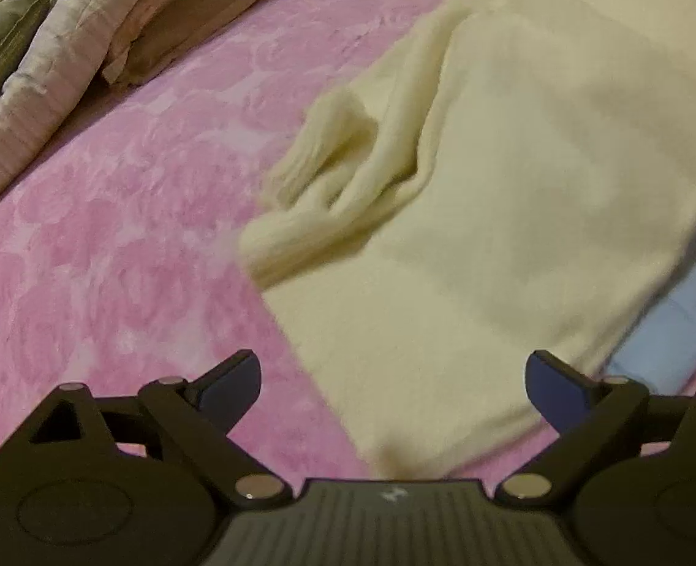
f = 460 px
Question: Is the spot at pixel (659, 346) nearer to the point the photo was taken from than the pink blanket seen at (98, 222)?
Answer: Yes

